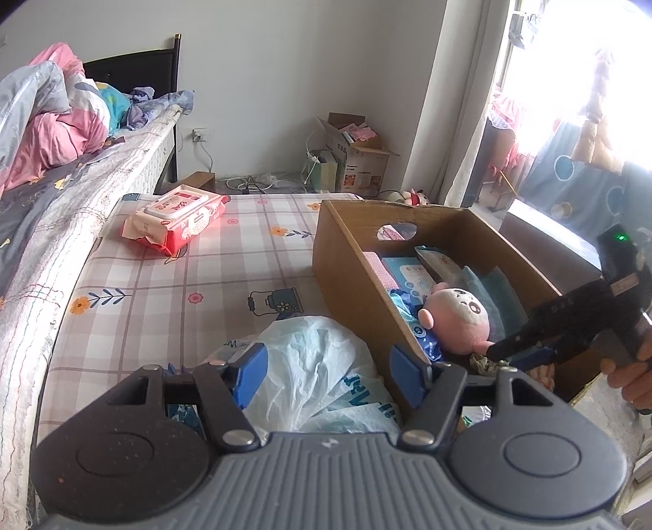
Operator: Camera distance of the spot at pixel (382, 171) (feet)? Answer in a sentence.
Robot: I'd estimate 6.1 ft.
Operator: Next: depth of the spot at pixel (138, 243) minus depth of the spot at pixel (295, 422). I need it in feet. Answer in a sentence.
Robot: The gap is 0.9 ft.
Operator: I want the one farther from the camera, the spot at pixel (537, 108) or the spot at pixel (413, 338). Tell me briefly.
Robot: Farther: the spot at pixel (537, 108)
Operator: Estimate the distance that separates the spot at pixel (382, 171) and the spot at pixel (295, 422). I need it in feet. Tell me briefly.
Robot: Straight line: 6.2 ft.
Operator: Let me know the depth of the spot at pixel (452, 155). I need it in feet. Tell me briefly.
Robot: About 5.3 ft.
